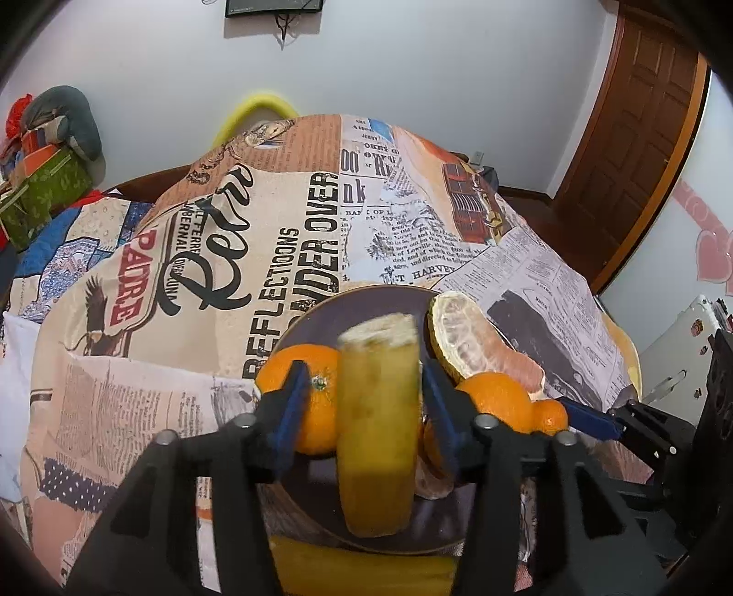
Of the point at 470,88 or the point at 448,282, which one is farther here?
the point at 470,88

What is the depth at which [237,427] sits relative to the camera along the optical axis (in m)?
0.07

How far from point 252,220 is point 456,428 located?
33.4cm

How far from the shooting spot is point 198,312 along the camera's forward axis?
0.661ft

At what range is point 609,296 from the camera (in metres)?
0.99

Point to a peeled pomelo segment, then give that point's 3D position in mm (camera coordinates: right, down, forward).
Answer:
(477, 344), at (79, 35, 189)

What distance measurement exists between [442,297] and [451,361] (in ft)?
0.17

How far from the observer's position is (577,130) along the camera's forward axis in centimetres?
137.6

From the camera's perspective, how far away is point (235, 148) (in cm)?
42.2

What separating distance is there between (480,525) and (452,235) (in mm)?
326

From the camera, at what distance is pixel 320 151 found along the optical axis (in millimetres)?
413

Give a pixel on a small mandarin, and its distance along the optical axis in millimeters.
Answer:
[550, 416], 136 millimeters

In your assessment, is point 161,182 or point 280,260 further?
point 161,182

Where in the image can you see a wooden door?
(642, 138)

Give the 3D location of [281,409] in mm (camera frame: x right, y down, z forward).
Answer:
(-28, 37, 83)

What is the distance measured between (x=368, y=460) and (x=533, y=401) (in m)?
0.14

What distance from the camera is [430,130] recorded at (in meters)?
1.32

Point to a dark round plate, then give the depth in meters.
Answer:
(367,303), 0.214 meters

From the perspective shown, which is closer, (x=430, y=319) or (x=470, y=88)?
(x=430, y=319)

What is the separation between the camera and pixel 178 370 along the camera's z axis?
0.16m

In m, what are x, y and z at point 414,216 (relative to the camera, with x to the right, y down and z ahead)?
(0.061, -0.102, 0.348)
